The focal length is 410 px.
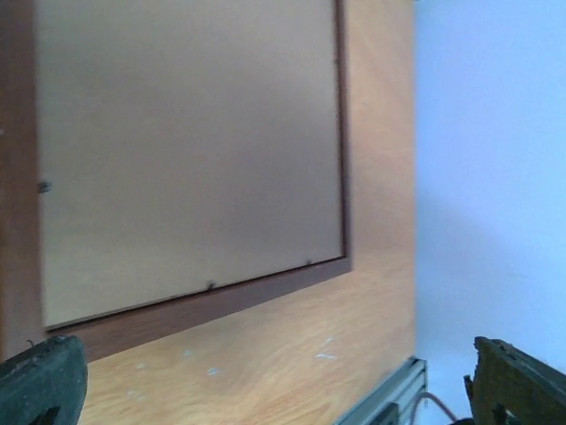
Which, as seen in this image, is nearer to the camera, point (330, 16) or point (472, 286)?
point (330, 16)

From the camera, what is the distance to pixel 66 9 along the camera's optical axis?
18.0 centimetres

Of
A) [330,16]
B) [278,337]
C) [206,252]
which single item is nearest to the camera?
[206,252]

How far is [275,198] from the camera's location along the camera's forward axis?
325mm

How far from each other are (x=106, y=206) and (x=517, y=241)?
2.299ft

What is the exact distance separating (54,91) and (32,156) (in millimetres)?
37

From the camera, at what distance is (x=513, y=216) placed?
70.4 centimetres

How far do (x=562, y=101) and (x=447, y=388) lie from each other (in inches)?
20.97

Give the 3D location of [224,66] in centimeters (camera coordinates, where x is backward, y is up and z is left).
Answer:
(-27.5, 9.8, 4.0)

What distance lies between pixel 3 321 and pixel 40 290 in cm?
1.6

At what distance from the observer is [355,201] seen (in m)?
0.48

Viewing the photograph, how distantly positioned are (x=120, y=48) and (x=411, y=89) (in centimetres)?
63.2

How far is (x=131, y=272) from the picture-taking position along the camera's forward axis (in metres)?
0.20

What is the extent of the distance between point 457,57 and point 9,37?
2.570 ft

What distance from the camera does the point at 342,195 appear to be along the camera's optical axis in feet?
1.44

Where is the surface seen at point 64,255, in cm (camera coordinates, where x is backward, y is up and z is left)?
(-17.5, -1.9, 9.5)

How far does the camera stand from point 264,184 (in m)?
0.31

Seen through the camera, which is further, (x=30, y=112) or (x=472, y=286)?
(x=472, y=286)

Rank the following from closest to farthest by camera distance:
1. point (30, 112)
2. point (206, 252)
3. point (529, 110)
point (30, 112) < point (206, 252) < point (529, 110)

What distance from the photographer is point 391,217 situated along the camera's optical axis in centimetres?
60.9

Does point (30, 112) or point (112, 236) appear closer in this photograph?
point (30, 112)

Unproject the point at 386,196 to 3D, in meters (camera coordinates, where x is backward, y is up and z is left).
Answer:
(-0.590, 0.023, -0.148)

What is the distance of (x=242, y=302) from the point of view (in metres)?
0.27
